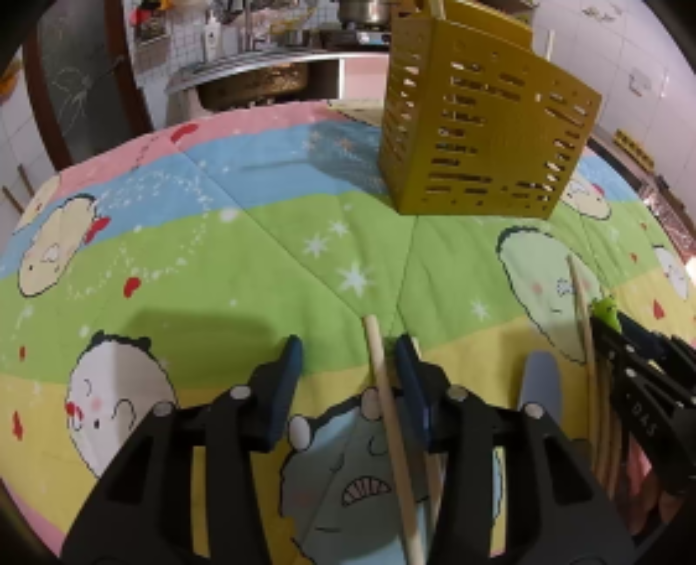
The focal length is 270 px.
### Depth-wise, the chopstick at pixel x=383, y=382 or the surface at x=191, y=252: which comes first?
chopstick at pixel x=383, y=382

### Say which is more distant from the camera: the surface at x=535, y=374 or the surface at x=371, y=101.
surface at x=371, y=101

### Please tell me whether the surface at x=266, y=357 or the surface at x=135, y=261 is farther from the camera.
surface at x=135, y=261

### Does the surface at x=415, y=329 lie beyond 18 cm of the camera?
no

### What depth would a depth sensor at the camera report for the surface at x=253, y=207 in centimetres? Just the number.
17

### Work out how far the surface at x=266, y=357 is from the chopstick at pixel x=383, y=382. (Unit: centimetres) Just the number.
5

